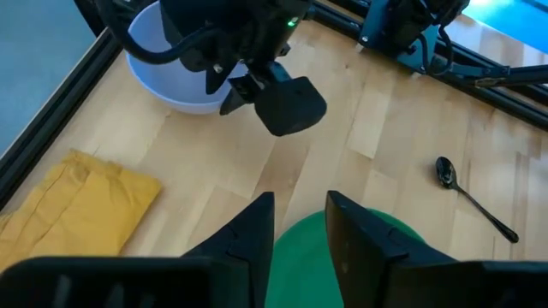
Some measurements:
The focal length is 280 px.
Fingertips to the yellow folded cloth at (x=73, y=201): how far (cm)? A rough figure will do. Just the number. 30
